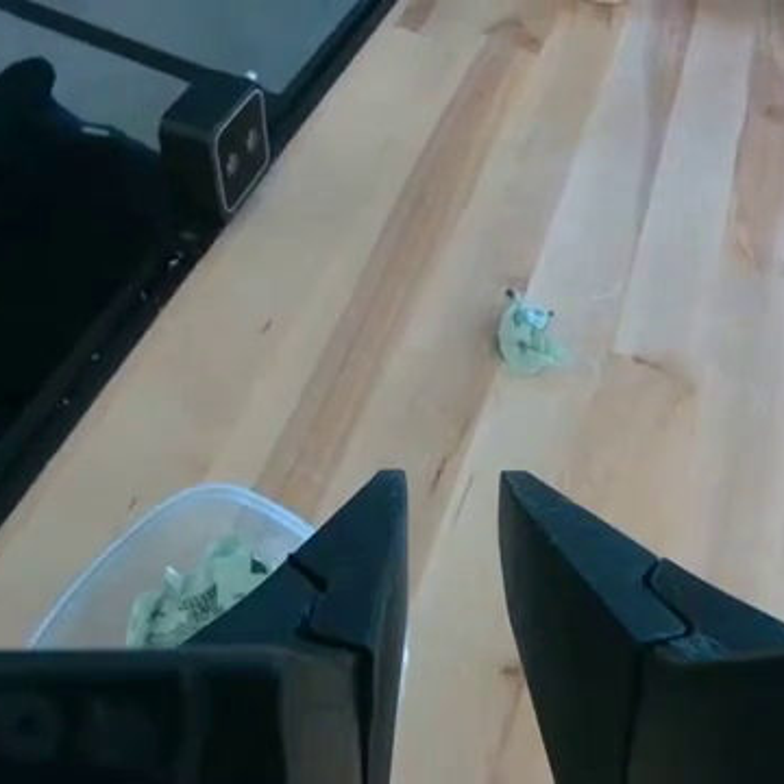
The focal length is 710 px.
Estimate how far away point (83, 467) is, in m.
0.259
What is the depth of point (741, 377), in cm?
33.1
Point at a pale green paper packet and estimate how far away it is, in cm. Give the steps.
Pixel: (532, 351)
Edges: (514, 293), (538, 372)
Apparent size = √((538 - 514)² + (372 - 293)²) = 83 px
Physical size ≈ 3.7 cm
Distance from the camera = focal length · physical size / apparent size = 710 · 3.7 / 83 = 31.7 cm
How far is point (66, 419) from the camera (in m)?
0.269
